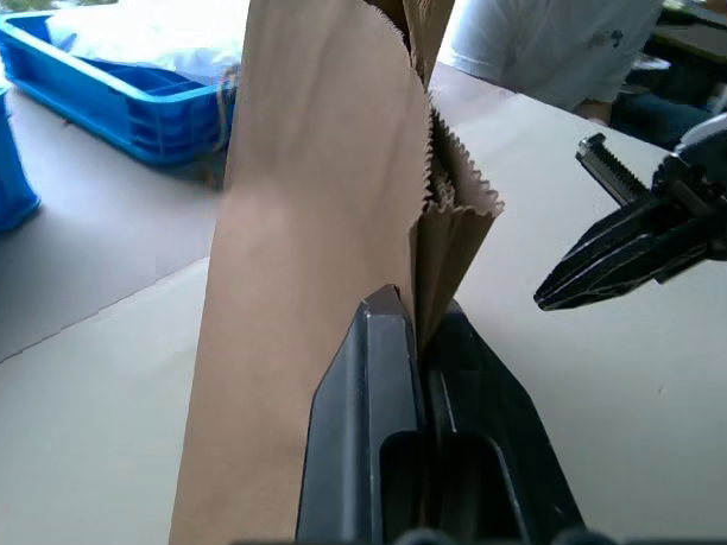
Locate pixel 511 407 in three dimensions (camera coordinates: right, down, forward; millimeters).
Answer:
(20, 19, 64)

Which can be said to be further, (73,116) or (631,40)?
(631,40)

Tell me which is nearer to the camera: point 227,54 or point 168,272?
point 168,272

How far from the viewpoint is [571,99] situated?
931mm

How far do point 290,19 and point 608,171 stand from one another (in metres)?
0.150

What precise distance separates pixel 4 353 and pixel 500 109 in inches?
23.70

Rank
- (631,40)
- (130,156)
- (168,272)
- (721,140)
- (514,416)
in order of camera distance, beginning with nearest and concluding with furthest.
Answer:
(514,416) < (721,140) < (168,272) < (130,156) < (631,40)

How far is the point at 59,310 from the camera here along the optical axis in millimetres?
251

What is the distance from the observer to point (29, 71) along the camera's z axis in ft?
1.333

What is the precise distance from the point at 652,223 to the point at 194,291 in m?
0.236

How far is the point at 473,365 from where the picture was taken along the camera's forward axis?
0.067 m

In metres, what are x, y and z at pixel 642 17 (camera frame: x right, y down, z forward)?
(0.526, -0.484, 0.879)

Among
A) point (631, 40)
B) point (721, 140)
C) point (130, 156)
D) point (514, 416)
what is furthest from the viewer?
point (631, 40)

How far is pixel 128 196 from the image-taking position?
34.0 cm

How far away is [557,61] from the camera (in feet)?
2.874

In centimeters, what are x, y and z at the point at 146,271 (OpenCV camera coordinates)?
(-13.1, -0.1, 28.3)

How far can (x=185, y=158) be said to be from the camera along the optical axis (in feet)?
1.221

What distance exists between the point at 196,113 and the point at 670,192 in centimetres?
31.8

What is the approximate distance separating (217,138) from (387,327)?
363 millimetres

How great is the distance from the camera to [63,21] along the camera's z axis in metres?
0.404

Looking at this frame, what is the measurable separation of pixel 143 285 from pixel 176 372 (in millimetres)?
70

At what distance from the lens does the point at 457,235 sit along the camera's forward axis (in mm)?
66
